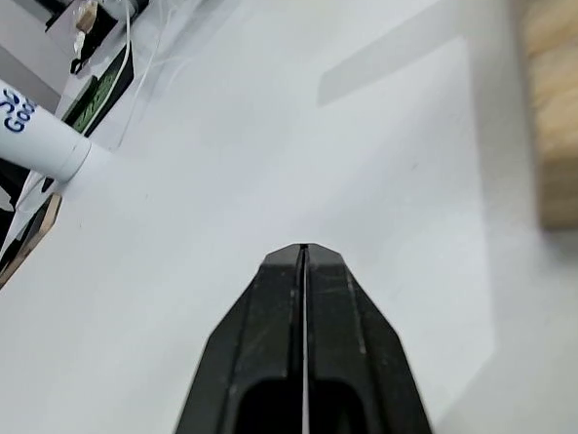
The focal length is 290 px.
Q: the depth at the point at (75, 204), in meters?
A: around 0.332 meters
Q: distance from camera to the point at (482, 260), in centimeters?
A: around 7.9 centimeters
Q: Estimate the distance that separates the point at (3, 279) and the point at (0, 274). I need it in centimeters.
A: around 1.6 centimeters
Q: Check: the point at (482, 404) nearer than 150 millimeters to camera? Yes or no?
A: yes
